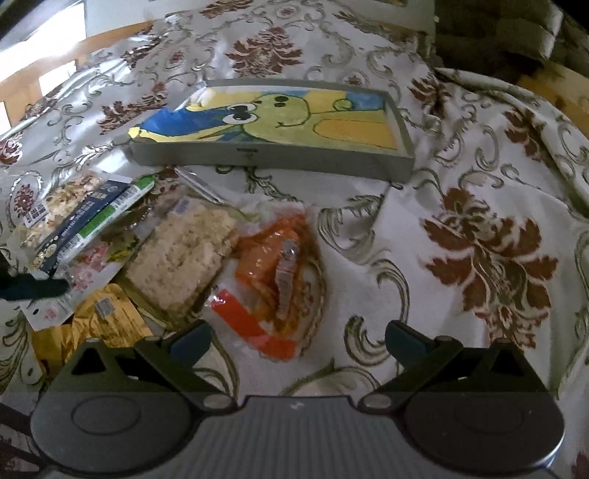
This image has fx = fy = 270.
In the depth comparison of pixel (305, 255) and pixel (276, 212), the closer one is pixel (305, 255).
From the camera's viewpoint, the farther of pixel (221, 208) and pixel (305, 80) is pixel (305, 80).
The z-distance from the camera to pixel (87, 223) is 0.204 m.
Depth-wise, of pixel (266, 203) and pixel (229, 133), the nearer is pixel (266, 203).
